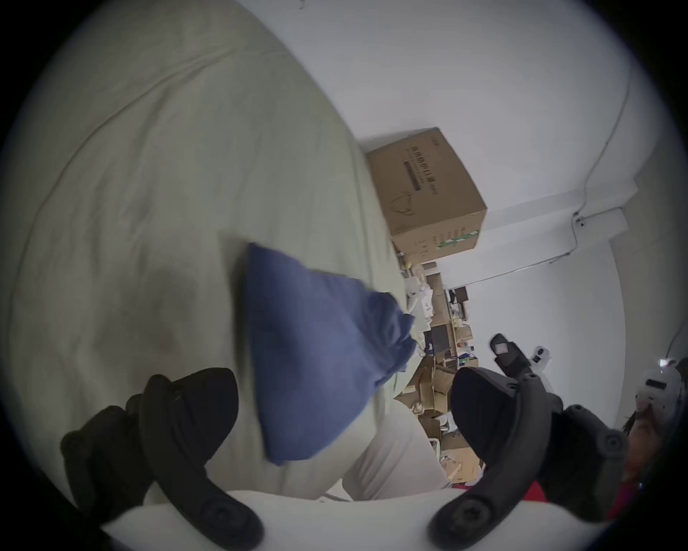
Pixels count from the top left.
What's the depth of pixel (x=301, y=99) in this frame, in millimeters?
Approximately 373 mm
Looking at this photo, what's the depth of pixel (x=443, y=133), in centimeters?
Approximately 95.1 cm
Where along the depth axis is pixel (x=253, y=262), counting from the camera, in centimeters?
Approximately 15.1 cm
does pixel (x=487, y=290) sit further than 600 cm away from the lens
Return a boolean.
False
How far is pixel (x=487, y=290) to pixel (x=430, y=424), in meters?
Approximately 2.210 m
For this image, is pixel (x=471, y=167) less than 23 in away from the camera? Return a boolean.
False
